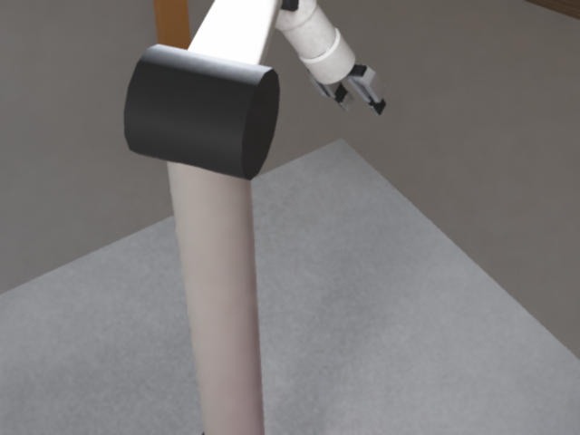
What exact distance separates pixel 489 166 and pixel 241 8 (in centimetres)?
202.3

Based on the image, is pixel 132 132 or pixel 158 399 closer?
pixel 132 132

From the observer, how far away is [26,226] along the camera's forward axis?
2644 mm

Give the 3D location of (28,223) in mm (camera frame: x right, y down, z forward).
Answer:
(-685, 15, 2650)

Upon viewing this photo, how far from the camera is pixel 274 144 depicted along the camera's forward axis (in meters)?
2.87

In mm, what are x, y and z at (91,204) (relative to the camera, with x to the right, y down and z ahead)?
(-531, -35, 2699)

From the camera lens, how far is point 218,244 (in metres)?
0.79

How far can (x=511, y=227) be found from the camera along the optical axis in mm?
2640

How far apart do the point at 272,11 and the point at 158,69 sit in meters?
0.27

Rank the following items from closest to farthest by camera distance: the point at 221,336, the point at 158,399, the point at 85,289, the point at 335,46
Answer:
the point at 221,336
the point at 335,46
the point at 158,399
the point at 85,289

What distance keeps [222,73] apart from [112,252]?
937 millimetres

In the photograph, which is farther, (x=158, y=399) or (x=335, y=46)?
(x=158, y=399)

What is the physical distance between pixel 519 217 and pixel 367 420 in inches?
55.64

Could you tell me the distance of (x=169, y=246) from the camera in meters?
1.60

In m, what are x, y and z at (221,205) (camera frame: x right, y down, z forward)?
(-0.051, -0.009, 0.754)

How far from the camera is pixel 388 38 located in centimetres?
321.8

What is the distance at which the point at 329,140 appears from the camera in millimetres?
2876

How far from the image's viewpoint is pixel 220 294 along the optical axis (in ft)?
2.72

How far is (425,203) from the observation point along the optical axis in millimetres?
2701

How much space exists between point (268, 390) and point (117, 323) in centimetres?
25.3

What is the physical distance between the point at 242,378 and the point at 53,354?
1.972ft

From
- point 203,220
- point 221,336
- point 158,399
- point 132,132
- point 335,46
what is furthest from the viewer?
point 158,399
